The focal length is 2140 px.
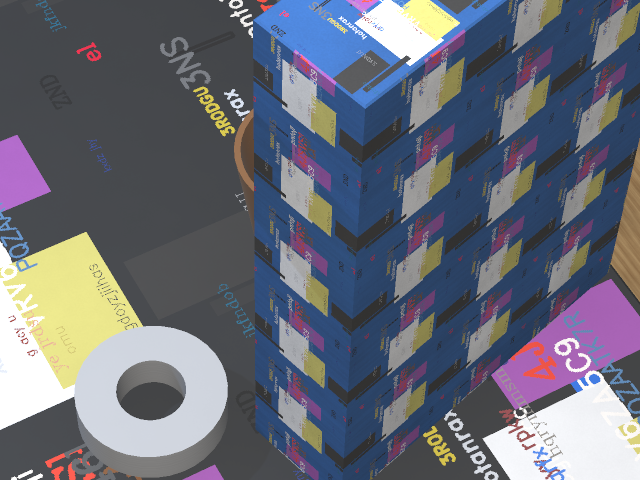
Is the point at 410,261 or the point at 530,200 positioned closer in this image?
the point at 410,261

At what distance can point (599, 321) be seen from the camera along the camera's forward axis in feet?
3.37

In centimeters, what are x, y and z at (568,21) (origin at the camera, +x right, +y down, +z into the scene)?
(9.5, -8.3, 81.6)

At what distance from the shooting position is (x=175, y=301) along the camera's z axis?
1.03 m

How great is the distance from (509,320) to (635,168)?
1067 mm

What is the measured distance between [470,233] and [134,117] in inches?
10.81

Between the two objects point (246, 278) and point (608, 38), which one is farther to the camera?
point (246, 278)

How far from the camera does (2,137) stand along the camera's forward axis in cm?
108.5

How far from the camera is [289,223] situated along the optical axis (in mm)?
831

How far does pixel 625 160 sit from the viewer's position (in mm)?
961

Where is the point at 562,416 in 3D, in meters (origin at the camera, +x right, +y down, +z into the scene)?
(0.113, 0.082, 0.997)

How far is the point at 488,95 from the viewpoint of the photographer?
0.80 metres

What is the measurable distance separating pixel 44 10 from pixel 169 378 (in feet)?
0.80

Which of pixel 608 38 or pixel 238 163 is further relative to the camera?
pixel 238 163

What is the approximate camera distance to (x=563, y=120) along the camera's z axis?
2.873 ft

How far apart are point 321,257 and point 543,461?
0.21 m

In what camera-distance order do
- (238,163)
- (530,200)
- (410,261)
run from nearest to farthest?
(410,261)
(530,200)
(238,163)

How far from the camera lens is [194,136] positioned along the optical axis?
1088mm

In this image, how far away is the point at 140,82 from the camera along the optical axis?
1.11 meters

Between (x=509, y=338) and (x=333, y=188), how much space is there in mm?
234

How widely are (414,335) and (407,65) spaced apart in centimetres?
18.7

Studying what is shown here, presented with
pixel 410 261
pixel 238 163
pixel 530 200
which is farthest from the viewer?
pixel 238 163

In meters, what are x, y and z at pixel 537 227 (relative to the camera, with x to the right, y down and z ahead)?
(0.095, -0.005, 0.931)
